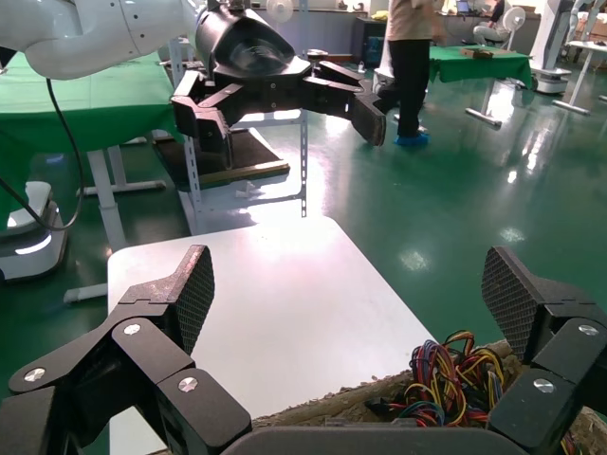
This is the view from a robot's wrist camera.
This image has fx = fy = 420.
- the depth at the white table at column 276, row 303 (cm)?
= 86.6
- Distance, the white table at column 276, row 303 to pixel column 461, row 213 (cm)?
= 189.8
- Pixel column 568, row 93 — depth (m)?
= 5.003
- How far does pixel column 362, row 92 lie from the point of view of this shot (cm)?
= 30.9
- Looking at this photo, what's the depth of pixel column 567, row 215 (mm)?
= 2466
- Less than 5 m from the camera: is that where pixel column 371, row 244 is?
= Yes
